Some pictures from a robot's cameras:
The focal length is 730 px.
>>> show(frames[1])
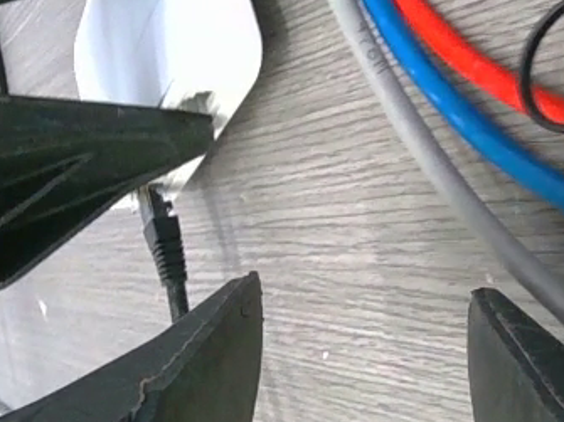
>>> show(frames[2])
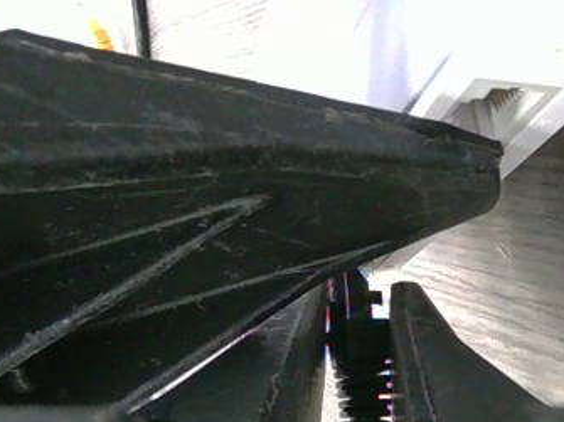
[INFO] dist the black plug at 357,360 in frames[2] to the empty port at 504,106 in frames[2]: 53 mm.
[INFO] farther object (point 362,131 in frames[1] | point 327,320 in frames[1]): Point 327,320 in frames[1].
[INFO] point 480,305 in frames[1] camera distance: 123 mm.
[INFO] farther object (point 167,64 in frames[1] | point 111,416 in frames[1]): Point 167,64 in frames[1].
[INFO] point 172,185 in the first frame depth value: 261 mm.
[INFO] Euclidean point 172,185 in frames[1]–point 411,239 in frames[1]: 108 mm.
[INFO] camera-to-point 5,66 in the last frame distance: 68 mm.
